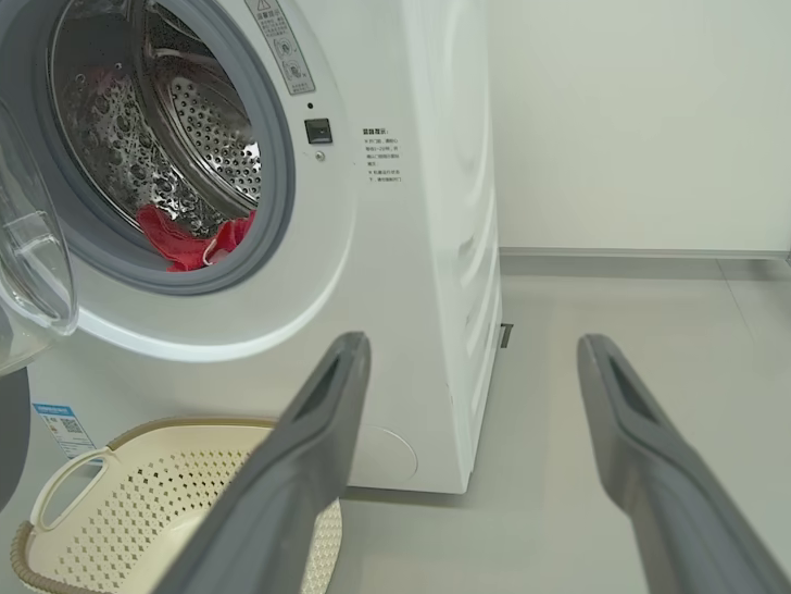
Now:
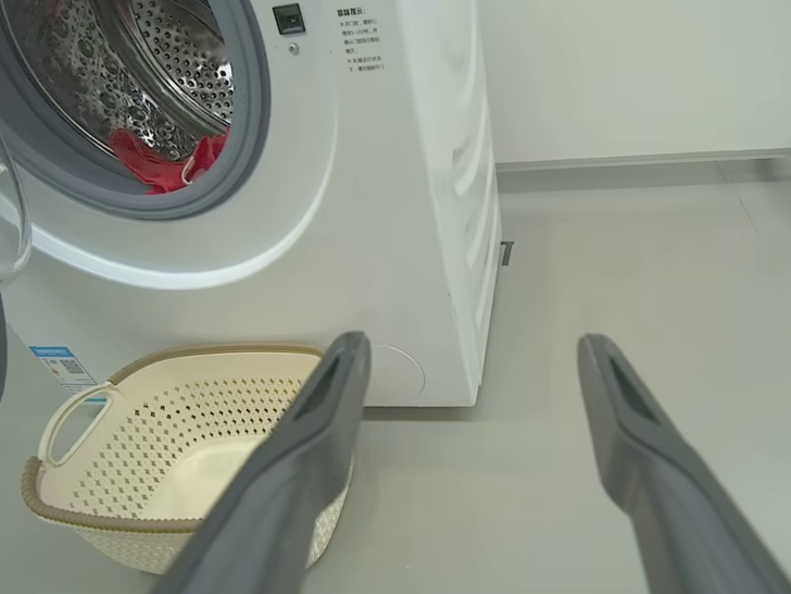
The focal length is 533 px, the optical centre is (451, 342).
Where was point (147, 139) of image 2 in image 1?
[171, 212]
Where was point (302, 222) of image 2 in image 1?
[313, 308]
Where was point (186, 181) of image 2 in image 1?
[207, 261]
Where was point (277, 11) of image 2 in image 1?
[308, 123]
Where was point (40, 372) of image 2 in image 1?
[42, 430]
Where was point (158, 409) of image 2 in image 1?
[151, 476]
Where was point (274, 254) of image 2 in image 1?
[283, 334]
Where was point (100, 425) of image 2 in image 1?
[93, 490]
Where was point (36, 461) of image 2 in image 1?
[28, 526]
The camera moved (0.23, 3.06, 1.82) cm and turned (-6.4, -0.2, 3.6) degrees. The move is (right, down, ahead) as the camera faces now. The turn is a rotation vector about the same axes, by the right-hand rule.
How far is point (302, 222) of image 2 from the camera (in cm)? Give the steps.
In image 1: (313, 308)
Lens distortion: small
Corrected for the turn = (313, 308) rotated by (6.4, 0.2, -3.6) degrees = (309, 256)
Disparity in y = 256 - 222 = 34 px
Pixels from centre = 256 - 342 = -86 px
Depth = (focal length × move down - pixels from centre × move ahead) / disparity = (533 × 3.06 - (-86) × 1.82) / 34 = (1630.98 - (-156.52)) / 34 = 1787.5 / 34 = 52.6 cm
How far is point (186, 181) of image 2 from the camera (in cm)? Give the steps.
In image 1: (207, 261)
Lens distortion: small
Corrected for the turn = (207, 261) rotated by (6.4, 0.2, -3.6) degrees = (197, 215)
Disparity in y = 215 - 181 = 34 px
Pixels from centre = 215 - 342 = -127 px
Depth = (focal length × move down - pixels from centre × move ahead) / disparity = (533 × 3.06 - (-127) × 1.82) / 34 = (1630.98 - (-231.14)) / 34 = 1862.12 / 34 = 54.8 cm
